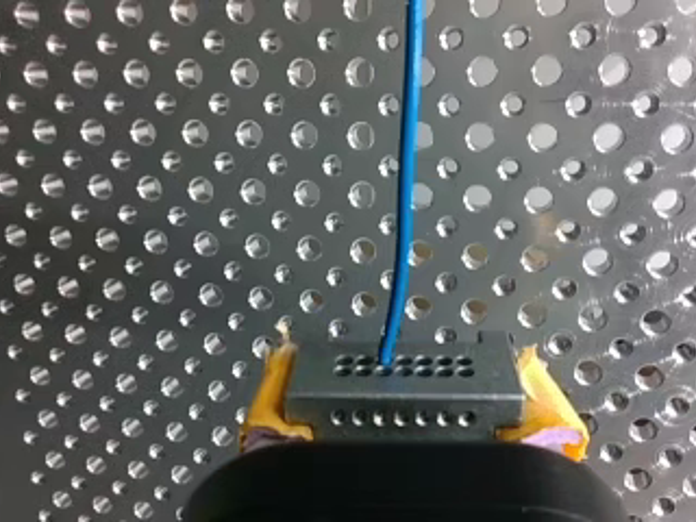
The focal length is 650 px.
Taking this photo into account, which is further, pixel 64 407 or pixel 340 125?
pixel 64 407

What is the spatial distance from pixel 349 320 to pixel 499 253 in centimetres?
6.1

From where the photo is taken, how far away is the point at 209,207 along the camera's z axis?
244mm

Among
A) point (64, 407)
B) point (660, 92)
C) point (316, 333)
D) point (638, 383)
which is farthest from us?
point (64, 407)

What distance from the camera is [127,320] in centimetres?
26.6

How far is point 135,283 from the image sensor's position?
261mm

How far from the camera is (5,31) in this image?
0.246 m

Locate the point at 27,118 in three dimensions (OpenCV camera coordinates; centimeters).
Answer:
(-11.8, -5.2, 25.3)

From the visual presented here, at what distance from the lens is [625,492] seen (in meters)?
0.232

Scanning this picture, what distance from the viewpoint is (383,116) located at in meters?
0.219

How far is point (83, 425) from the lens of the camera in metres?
0.287

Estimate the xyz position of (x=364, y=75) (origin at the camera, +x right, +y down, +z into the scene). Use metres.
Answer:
(0.006, -0.061, 0.218)

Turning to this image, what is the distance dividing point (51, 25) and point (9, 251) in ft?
0.293

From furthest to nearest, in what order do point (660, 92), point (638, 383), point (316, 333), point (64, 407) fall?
point (64, 407), point (316, 333), point (638, 383), point (660, 92)

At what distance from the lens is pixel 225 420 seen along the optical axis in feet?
0.877

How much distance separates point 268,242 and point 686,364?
15.2 centimetres

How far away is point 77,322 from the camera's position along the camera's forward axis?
27.3cm

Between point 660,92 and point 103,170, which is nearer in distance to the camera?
point 660,92

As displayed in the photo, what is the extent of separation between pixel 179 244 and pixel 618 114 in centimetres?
16.1

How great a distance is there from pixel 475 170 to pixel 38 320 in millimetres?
187

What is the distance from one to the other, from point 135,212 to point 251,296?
54 mm

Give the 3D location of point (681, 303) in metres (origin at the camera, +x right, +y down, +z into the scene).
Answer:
(0.110, 0.014, 0.210)

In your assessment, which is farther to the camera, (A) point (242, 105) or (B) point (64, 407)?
(B) point (64, 407)
